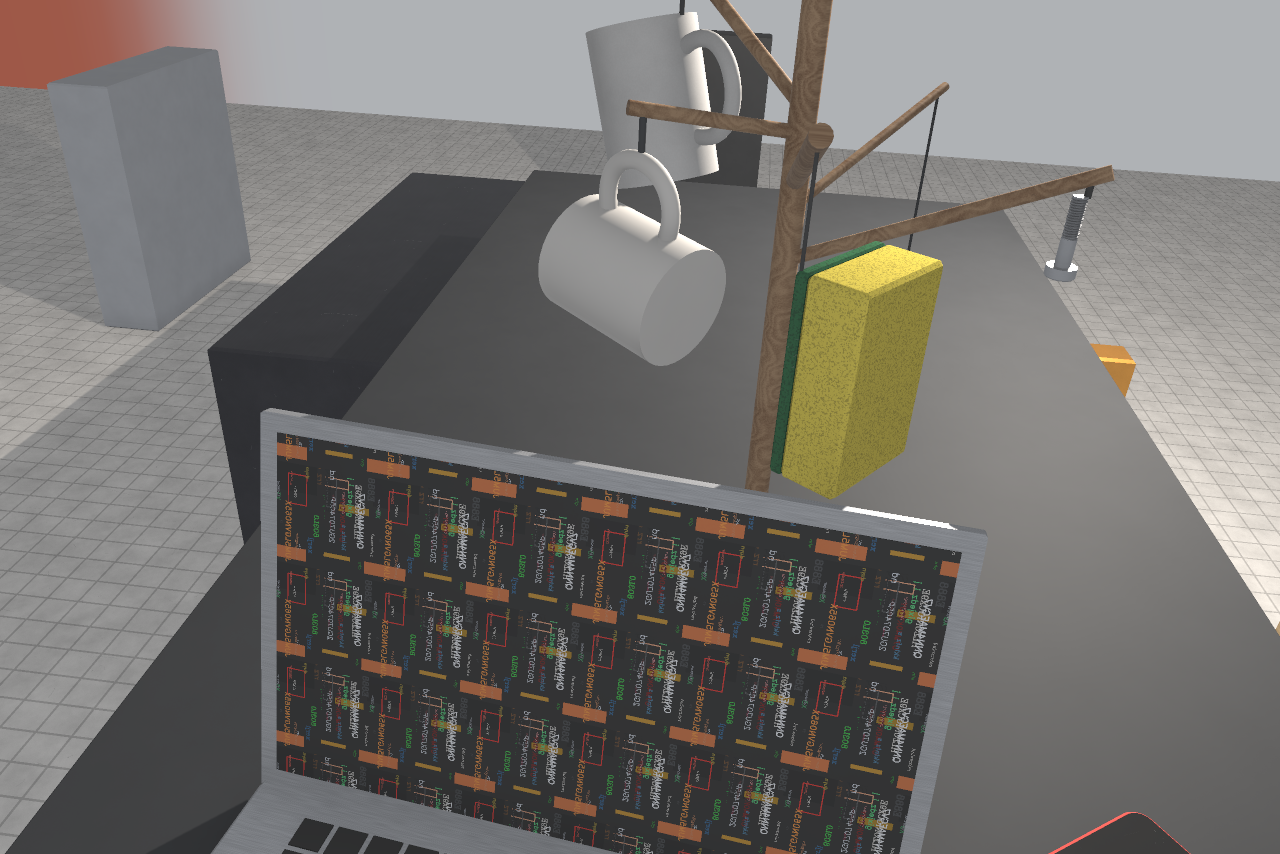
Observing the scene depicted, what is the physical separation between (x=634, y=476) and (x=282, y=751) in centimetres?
24.9

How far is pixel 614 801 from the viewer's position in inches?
18.95

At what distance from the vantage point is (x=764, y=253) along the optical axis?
129.9cm

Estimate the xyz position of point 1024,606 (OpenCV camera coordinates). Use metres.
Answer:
(0.269, 0.126, 0.699)

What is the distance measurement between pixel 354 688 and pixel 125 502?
1595 millimetres

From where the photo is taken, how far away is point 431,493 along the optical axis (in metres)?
0.461

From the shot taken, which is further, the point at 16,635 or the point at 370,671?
the point at 16,635

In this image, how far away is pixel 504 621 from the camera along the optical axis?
47.0 centimetres

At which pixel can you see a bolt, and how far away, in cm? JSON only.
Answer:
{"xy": [1068, 243], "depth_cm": 48.9}

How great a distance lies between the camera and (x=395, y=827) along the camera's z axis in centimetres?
50.5

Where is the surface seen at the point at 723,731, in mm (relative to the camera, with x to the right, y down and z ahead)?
(38, 140, 459)

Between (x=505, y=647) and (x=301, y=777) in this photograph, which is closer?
(x=505, y=647)

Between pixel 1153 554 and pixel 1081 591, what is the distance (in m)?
0.088

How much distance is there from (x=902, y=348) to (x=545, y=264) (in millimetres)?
199

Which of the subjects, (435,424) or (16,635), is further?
(16,635)

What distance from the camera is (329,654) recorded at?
19.55 inches

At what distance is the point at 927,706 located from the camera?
0.433 m

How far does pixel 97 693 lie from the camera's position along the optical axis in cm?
145.4
